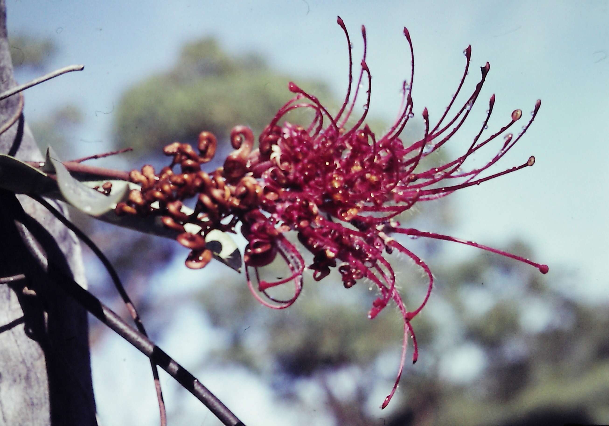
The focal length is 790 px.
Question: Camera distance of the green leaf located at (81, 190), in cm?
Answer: 14.7 cm.

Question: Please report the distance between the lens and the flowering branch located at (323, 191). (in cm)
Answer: 16.6 cm from the camera.

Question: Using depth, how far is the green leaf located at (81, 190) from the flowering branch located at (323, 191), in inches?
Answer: It's about 1.9 in.

